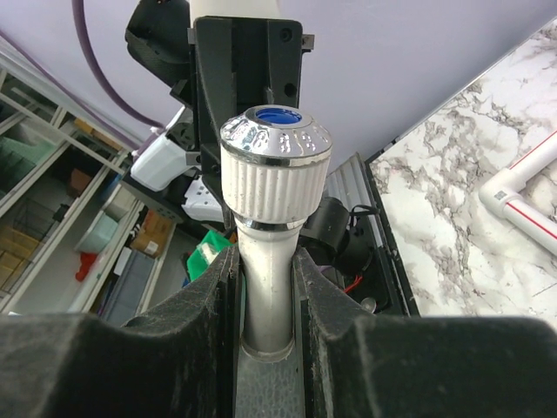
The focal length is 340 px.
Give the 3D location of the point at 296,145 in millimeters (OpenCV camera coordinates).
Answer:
(4, -19, 100)

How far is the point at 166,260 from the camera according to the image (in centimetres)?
254.8

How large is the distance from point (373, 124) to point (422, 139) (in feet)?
0.416

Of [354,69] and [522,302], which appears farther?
[354,69]

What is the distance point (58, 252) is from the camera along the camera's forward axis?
2.159 metres

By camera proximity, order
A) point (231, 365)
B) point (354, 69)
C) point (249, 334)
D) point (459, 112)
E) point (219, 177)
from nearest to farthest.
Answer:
point (231, 365) < point (249, 334) < point (219, 177) < point (459, 112) < point (354, 69)

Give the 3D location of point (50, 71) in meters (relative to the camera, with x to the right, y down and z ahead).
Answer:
(-0.440, -0.267, 0.644)

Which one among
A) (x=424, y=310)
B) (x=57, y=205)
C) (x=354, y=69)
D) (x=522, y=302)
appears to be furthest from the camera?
(x=57, y=205)

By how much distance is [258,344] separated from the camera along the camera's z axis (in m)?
0.128

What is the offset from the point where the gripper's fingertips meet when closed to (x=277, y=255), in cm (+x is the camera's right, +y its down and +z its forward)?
(0.4, -0.4, -2.8)

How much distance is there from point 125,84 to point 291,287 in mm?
674

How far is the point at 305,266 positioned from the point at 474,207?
1.400ft

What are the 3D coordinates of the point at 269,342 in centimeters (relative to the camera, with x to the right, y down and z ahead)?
(-0.4, 4.9, 12.7)

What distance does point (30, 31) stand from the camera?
1.968 feet

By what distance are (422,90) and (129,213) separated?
7.356 feet

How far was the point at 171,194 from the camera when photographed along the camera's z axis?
55.0cm

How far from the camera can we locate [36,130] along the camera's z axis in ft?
7.397

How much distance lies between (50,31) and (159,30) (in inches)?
19.66

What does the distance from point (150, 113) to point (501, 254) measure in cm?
66.2

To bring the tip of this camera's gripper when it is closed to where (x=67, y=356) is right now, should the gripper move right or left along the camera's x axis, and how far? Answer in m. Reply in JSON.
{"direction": "left", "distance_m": 0.016}

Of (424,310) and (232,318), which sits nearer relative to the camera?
(232,318)

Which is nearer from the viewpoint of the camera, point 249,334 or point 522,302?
point 249,334

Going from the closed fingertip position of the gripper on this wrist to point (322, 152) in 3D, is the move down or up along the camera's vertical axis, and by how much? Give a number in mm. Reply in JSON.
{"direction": "up", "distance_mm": 37}

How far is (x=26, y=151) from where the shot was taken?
220.8 centimetres

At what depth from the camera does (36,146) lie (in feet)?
7.420

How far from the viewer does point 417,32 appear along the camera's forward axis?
598 millimetres

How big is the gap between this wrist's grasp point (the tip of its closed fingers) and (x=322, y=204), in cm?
35.4
